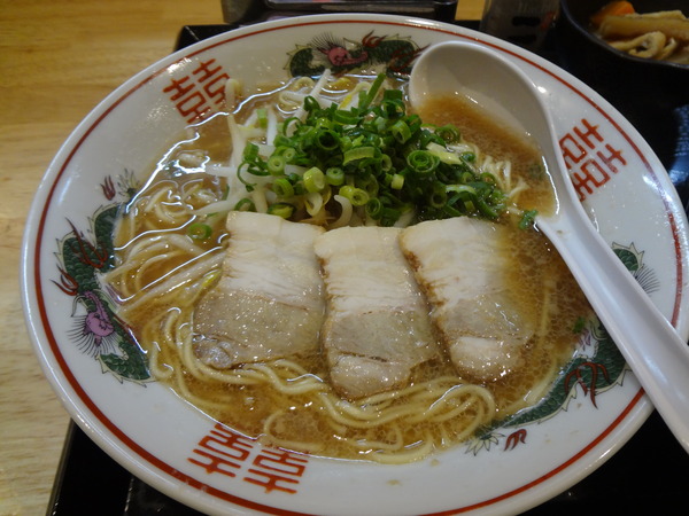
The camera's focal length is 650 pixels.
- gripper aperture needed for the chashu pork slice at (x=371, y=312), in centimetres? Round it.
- Around 3 centimeters across.
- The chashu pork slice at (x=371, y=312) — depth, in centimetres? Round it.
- The chashu pork slice at (x=371, y=312) sits about 21 centimeters away.
